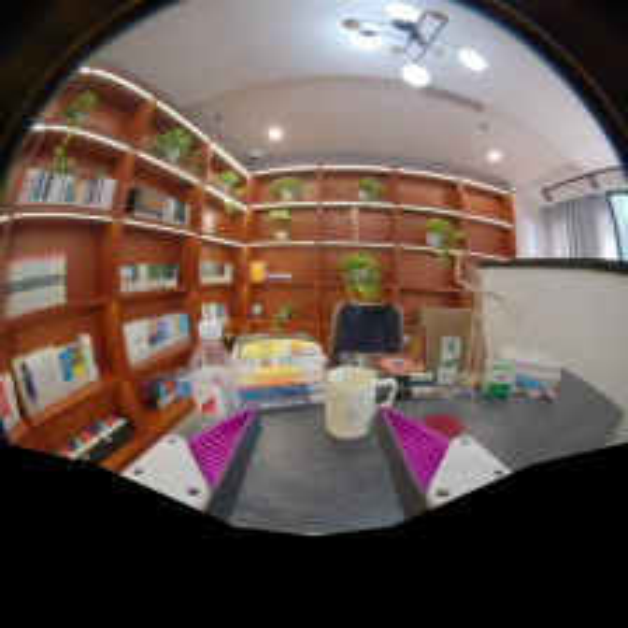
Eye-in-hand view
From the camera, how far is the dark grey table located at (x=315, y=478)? Approx. 1.0 ft.
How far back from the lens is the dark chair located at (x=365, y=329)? Approx. 3.9 ft.
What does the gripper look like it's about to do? It looks like it's lining up to grasp the mug.
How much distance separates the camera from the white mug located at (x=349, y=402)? Approx. 1.2 ft.
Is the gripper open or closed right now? The gripper is open.
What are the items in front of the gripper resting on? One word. Table
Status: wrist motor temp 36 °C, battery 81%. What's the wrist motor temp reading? 36 °C
